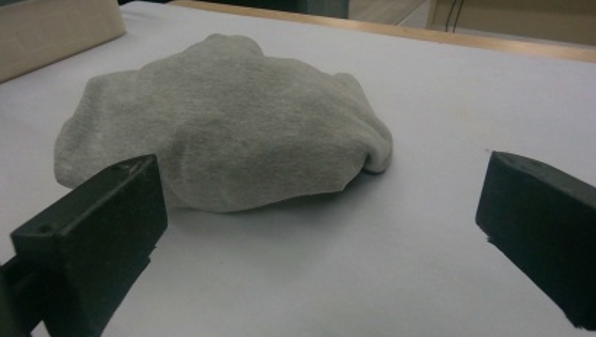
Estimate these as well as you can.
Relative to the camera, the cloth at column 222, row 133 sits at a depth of 16 cm.
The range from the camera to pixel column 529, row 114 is 27 cm.
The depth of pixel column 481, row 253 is 18 cm.
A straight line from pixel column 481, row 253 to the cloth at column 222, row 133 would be 16 cm long.
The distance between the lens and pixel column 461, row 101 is 30 cm.
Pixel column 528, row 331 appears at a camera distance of 15 cm.
